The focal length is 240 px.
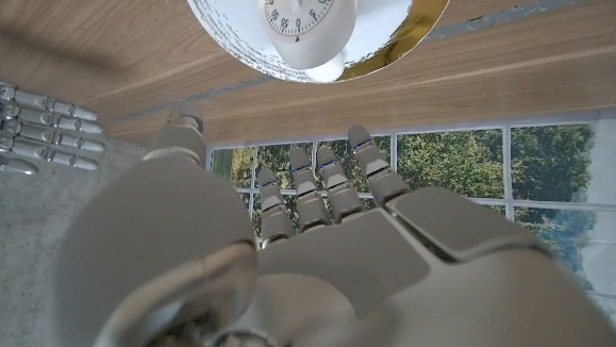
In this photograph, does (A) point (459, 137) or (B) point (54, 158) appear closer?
(B) point (54, 158)

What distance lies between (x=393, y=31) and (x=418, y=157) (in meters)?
0.315

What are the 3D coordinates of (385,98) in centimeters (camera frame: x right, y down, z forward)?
(13.7, -12.3, 43.6)

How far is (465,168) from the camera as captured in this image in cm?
50.3

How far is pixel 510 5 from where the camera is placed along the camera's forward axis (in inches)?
9.87

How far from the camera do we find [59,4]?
0.277 metres

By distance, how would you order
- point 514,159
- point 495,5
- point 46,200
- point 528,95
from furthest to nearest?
point 46,200 > point 514,159 > point 528,95 > point 495,5

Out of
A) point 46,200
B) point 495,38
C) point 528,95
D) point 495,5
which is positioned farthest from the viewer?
point 46,200

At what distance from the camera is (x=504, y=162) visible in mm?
480

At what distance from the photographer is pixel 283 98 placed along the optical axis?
46.2 centimetres

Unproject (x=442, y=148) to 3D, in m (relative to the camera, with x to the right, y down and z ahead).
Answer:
(0.278, -0.048, 0.521)

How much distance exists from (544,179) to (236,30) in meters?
0.563

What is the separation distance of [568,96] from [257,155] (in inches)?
25.36

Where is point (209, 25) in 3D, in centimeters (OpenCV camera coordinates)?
(-11.7, -16.1, 27.2)

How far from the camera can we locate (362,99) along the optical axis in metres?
0.445

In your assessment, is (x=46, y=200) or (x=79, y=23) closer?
(x=79, y=23)

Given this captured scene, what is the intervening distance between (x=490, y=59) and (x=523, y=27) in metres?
0.051

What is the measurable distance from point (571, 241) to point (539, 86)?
0.832ft

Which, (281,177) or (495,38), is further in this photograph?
(281,177)

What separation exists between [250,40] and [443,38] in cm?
23.6

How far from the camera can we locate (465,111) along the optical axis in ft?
1.512

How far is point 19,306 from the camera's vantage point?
2.063 feet

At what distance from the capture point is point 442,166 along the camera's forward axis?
1.701ft
